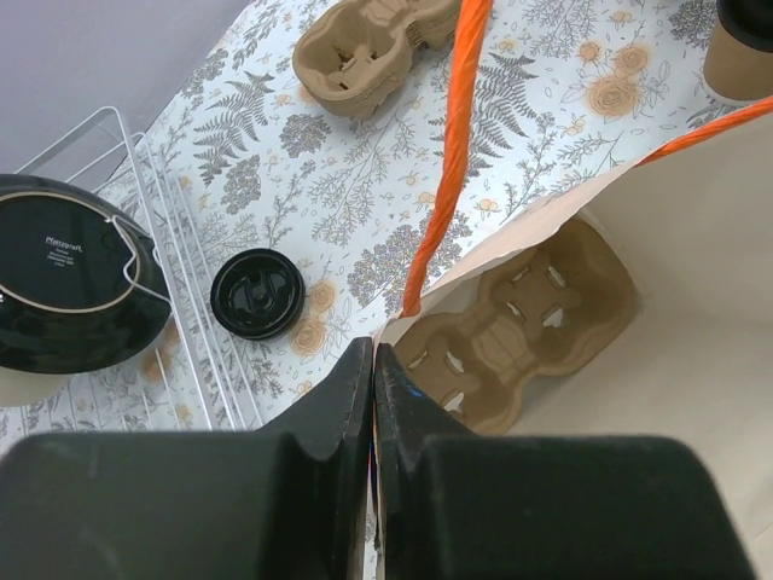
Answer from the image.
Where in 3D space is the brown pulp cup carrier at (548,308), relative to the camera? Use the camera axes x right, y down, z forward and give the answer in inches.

(5.3, 0.4, 14.6)

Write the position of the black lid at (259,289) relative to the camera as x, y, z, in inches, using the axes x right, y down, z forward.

(-4.6, -0.2, 18.6)

